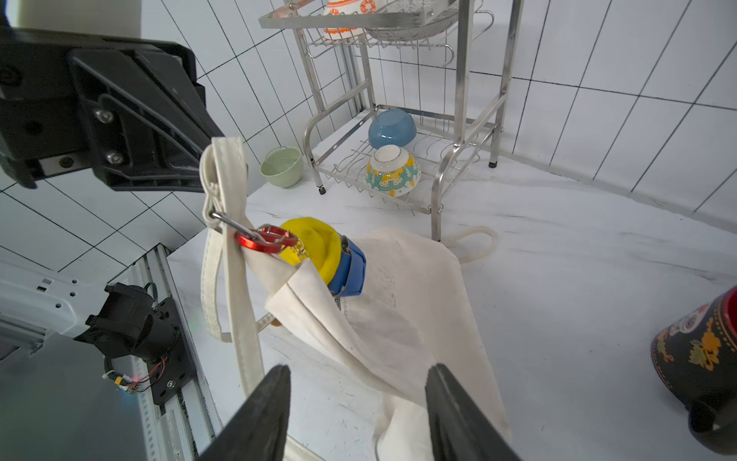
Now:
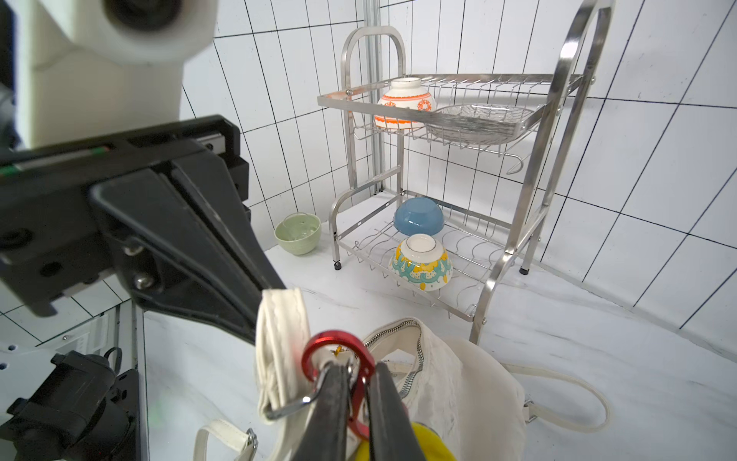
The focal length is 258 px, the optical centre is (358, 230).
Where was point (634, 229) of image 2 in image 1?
[592, 101]
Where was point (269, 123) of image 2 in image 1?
[229, 57]
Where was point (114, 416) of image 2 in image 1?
[162, 326]
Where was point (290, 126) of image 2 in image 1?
[251, 57]
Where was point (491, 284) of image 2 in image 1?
[439, 176]
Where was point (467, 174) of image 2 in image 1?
[439, 75]
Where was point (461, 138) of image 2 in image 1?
[397, 36]
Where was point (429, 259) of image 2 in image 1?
[395, 167]
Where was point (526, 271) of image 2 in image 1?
[494, 164]
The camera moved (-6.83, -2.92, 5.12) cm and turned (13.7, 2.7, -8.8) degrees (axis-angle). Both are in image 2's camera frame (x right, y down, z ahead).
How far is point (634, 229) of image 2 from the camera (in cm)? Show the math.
Match in image 1: (592, 101)
Lens distortion: small, but non-square pixels can throw off triangulation
Depth by eye ≈ 42.1 cm
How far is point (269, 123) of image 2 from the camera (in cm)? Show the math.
Match in image 1: (229, 57)
Lens distortion: small, but non-square pixels can throw off triangulation
Depth by eye ≈ 61.5 cm
